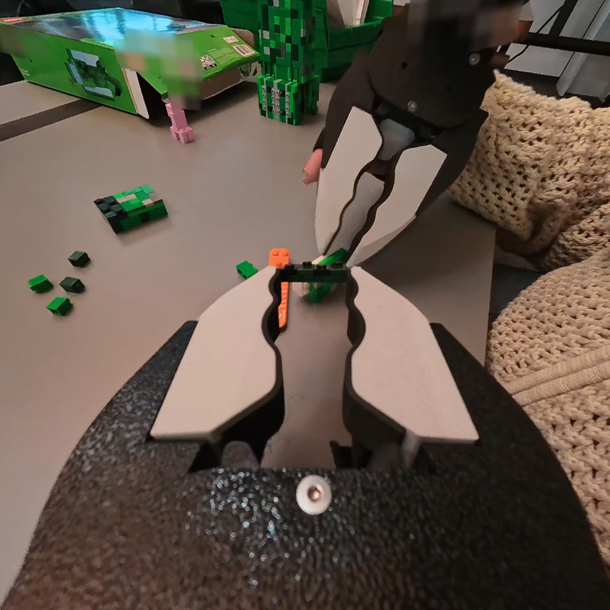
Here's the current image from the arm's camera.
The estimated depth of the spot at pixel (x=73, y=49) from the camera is 15.0 in.
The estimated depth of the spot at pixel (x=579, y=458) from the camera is 5.7 in.
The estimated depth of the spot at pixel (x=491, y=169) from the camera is 10.1 in.
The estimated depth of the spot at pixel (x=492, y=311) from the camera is 10.6 in.
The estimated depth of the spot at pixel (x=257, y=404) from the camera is 2.8 in.
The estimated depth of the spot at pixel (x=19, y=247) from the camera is 9.6 in.
